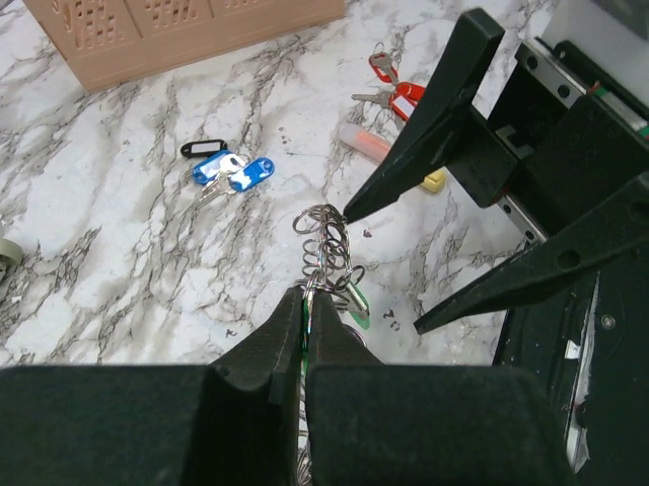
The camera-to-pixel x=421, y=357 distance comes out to 328 mm.
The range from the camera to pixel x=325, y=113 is 440 mm.
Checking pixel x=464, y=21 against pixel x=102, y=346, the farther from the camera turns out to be pixel x=102, y=346.
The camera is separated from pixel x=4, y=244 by 345 mm.
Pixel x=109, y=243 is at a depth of 372 mm.
